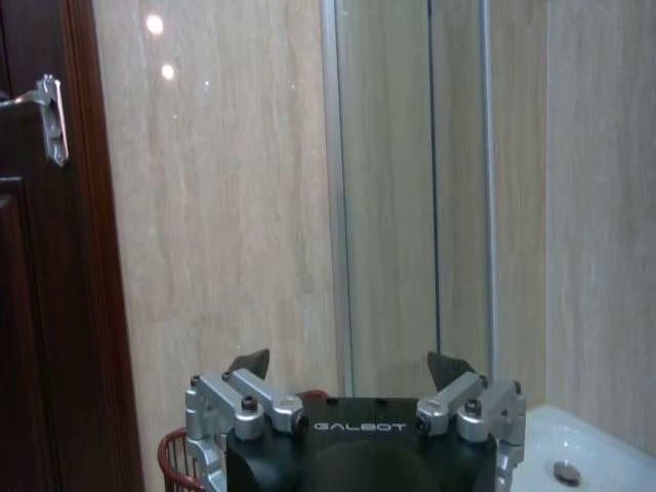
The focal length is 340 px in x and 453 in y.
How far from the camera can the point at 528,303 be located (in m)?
1.21

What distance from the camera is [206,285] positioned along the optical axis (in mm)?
801

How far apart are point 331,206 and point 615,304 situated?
0.93 metres

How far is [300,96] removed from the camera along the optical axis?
0.86 m

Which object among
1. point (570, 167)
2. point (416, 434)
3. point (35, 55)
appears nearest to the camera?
point (416, 434)

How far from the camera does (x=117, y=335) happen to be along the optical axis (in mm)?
720

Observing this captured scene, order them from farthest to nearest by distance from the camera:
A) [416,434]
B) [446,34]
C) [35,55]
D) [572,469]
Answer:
1. [572,469]
2. [35,55]
3. [446,34]
4. [416,434]

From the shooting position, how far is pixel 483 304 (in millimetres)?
506

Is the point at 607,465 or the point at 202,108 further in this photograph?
the point at 607,465

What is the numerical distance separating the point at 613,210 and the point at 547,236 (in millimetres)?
212

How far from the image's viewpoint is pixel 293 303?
0.88 m

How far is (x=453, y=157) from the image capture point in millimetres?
529

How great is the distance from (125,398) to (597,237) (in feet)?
4.55

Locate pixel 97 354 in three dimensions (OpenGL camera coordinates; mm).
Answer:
(-508, -172, -722)

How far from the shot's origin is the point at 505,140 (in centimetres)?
113.8

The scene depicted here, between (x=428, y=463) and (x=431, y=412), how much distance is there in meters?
0.02

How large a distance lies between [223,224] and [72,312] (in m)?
0.39

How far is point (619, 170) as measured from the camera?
3.301 feet

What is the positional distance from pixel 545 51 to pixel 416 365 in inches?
42.33

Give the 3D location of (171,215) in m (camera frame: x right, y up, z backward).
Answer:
(-0.367, 0.058, -0.766)

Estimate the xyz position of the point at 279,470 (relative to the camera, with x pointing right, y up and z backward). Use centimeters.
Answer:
(-1.7, -5.6, -11.1)

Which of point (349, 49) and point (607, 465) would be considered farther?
point (607, 465)

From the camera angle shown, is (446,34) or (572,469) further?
(572,469)
